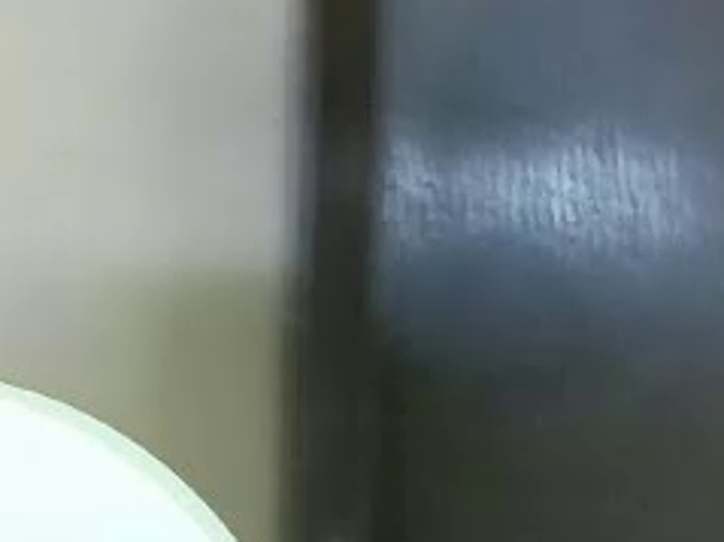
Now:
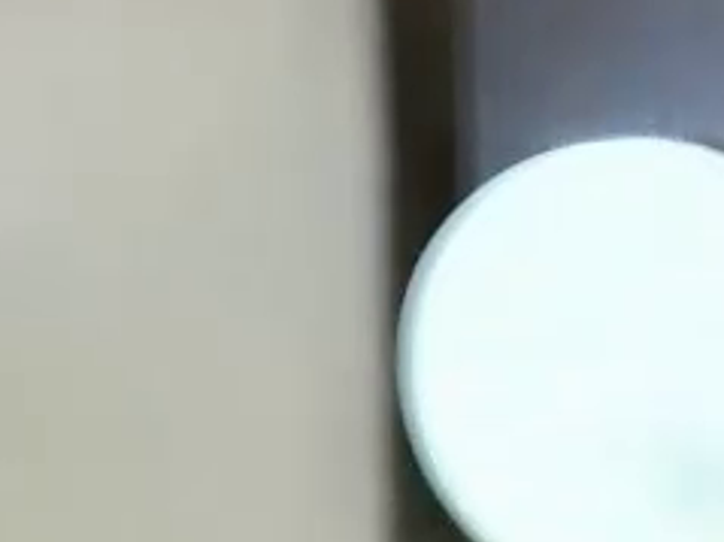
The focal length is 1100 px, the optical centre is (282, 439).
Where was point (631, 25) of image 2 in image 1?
[570, 31]
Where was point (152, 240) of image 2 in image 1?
out of view
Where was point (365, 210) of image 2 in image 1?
[230, 235]
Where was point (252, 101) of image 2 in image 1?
[79, 100]
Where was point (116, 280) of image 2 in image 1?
out of view
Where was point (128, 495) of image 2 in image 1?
out of view
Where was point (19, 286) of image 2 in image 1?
out of view
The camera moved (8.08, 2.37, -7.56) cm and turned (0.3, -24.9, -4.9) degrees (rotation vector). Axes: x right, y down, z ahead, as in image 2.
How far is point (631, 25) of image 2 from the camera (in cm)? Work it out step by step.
Match in image 1: (570, 31)
Lens distortion: too large to triangulate
Depth by eye ≈ 26.8 cm
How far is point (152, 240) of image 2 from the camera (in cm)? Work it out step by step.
Match in image 1: out of view, so can't triangulate
Depth by eye ≈ 36.8 cm
